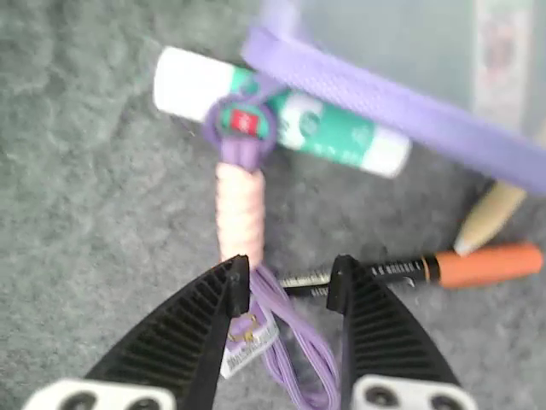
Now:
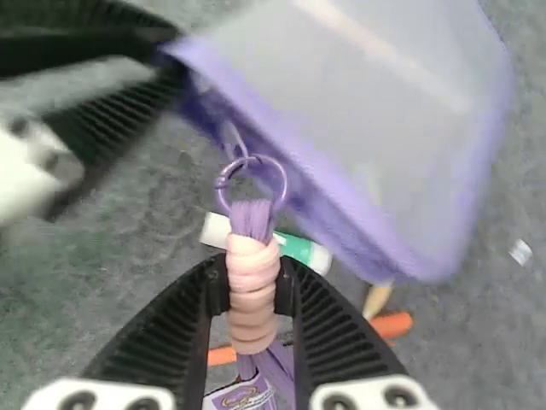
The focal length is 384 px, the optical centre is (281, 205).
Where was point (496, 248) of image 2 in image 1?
out of view
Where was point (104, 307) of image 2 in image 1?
[33, 210]
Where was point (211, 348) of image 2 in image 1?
hidden
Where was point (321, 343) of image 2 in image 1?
on the gripper
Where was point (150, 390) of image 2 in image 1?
on the gripper
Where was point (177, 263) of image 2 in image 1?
[137, 146]
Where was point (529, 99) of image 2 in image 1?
out of view
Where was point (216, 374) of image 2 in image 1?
hidden
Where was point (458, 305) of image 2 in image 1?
out of view
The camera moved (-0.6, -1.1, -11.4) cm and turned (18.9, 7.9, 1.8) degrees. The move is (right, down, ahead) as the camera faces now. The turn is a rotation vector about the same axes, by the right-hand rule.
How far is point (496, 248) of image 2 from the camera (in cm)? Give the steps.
In image 1: out of view, so can't triangulate
Estimated depth: about 28.4 cm
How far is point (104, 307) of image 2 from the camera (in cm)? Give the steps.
In image 1: (33, 210)
Lens distortion: small
Without the rotation = (33, 210) rotated by (-18.9, -7.9, -1.8) degrees = (-69, 361)
Shift in x = -69 - 104 = -173 px
Pixels from centre = -69 - 281 = -350 px
Depth = (focal length * move right - pixels from centre * move ahead) / shift = (384 * (-0.6) - (-350) * (-11.4)) / (-173) = (-230.4 - 3990) / (-173) = -4220.4 / (-173) = 24.4 cm
